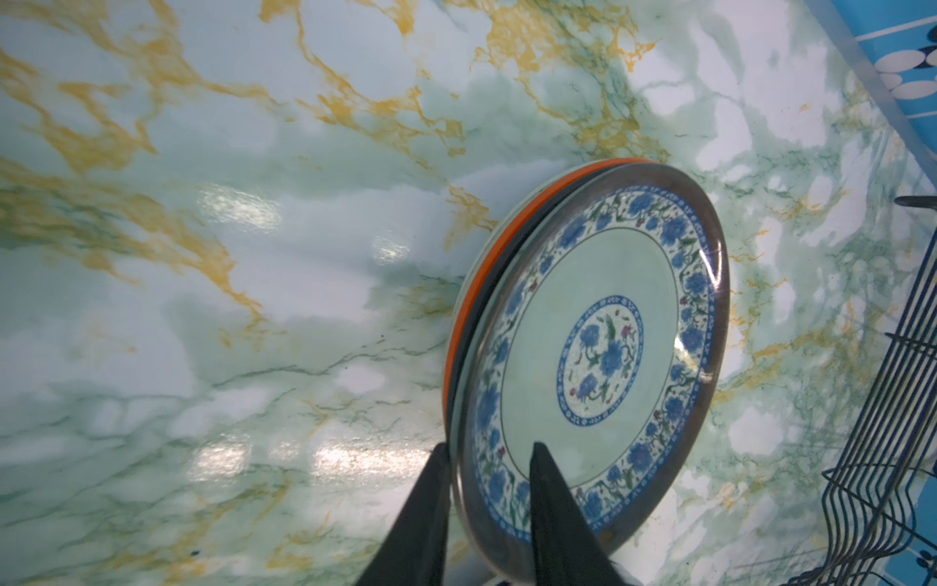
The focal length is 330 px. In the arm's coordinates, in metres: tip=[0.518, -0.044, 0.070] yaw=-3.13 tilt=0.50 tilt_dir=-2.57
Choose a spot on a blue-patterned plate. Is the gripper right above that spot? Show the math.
Blue-patterned plate: at (590, 371)
Where the gripper would land: (473, 443)
Offset right in the picture ≈ 0.068 m
Offset up in the picture ≈ -0.004 m
Picture right, in the arm's axes = (cos(yaw), sin(yaw)) = (cos(-3.13), sin(-3.13)) = (-1.000, -0.012)
Picture up, in the arm's axes = (-sin(yaw), cos(yaw)) = (0.012, -1.000)
Move = offset right × picture right + offset up × picture up = 0.068 × (-1.000, -0.012) + (-0.004) × (0.012, -1.000) = (-0.068, 0.003) m
Target = tip + move = (0.518, -0.044) + (-0.068, 0.003) = (0.450, -0.041) m
Distance to move = √((-0.068)² + 0.003²) = 0.068 m
Lined up (within 0.02 m)? 0.068 ≥ 0.02, so no
